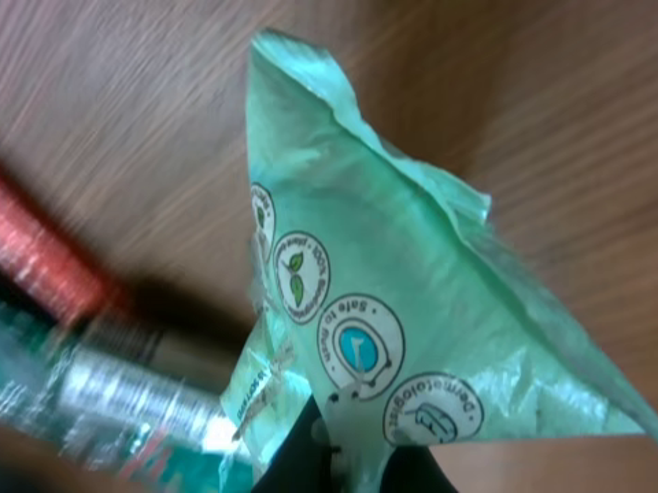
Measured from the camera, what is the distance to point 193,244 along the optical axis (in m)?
0.164

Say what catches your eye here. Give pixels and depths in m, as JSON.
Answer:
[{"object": "packet", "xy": [388, 329], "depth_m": 0.069}]

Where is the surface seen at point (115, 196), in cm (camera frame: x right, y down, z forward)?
(-7.4, -1.8, 16.0)

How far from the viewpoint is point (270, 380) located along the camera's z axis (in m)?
0.105

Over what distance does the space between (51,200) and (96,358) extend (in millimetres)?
61

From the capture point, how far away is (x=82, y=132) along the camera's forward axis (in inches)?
5.74

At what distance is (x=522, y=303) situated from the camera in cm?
6.4

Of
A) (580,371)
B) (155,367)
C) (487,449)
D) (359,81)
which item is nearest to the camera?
(580,371)

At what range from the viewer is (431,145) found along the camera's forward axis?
0.375ft

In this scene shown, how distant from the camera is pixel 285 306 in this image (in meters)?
0.080

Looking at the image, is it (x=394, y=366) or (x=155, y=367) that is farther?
(x=155, y=367)

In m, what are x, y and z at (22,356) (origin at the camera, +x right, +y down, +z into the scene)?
(-0.147, 0.053, 0.222)

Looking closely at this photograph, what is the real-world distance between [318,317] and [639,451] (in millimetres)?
173

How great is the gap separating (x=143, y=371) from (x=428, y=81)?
0.466 feet

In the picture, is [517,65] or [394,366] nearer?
[394,366]

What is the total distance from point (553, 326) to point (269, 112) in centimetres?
6.1

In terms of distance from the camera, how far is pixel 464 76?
0.333 ft

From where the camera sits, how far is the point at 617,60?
90 millimetres
